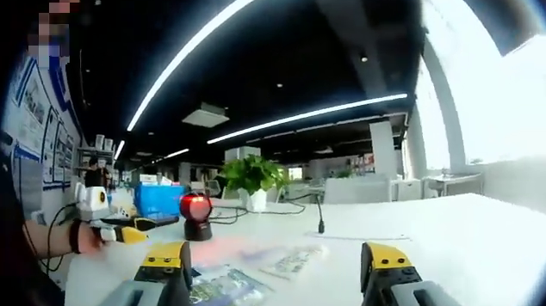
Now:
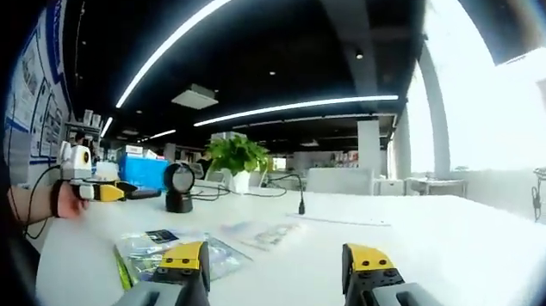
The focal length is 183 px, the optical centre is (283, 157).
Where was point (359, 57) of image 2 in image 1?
[364, 59]
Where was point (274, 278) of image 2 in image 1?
out of view
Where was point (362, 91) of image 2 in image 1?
[371, 93]
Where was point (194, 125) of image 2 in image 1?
[207, 142]
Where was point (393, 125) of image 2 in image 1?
[405, 123]
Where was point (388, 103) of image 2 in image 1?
[398, 102]
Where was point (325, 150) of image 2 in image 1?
[339, 156]
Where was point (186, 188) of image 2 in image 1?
[204, 216]
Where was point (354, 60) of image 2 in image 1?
[359, 63]
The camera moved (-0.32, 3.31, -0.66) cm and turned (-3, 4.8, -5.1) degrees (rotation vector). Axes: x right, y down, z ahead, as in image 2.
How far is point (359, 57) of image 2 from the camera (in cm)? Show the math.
In image 1: (364, 59)
Lens distortion: too large to triangulate
Estimated depth ≈ 241.6 cm
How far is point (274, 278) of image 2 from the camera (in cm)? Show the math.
In image 1: out of view, so can't triangulate
Estimated depth ≈ 17.4 cm
